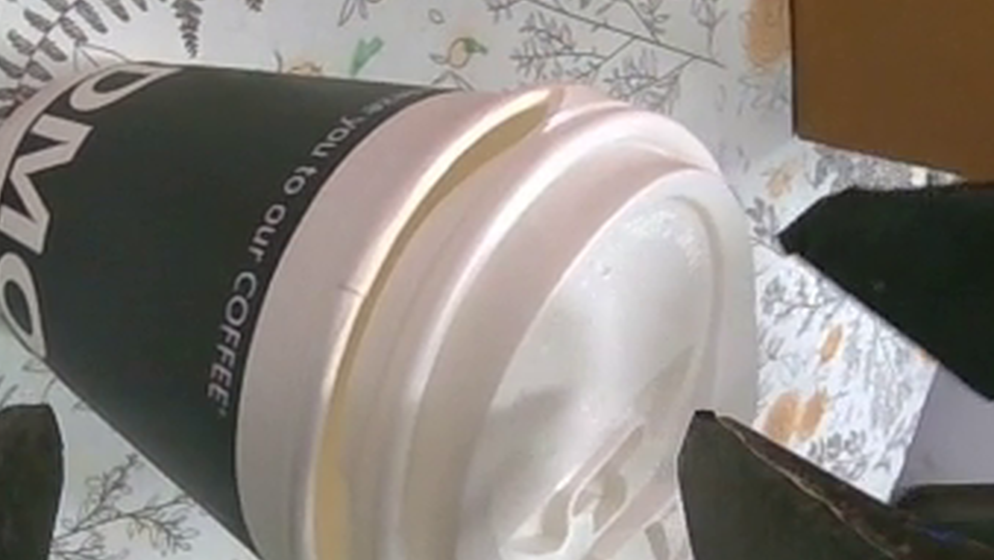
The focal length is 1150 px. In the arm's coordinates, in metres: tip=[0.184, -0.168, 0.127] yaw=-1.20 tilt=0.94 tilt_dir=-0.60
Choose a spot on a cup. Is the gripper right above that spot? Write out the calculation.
Cup: pixel (414, 326)
Going straight down, the gripper lands at: (371, 439)
Offset right in the image ≈ 0.000 m
Offset up in the image ≈ 0.018 m
Image right, in the arm's axes = (cos(yaw), sin(yaw)) = (cos(-1.20), sin(-1.20)) = (0.362, -0.932)
Image up, in the arm's axes = (-sin(yaw), cos(yaw)) = (0.932, 0.362)
Move = offset right · image right + offset up · image up = 0.000 · (0.362, -0.932) + 0.018 · (0.932, 0.362) = (0.017, 0.007) m
Target = tip + move = (0.184, -0.168) + (0.017, 0.007) = (0.201, -0.161) m
Length of the move = √(0.017² + 0.007²) = 0.018 m
Lined up (within 0.02 m)? 0.018 < 0.02, so yes
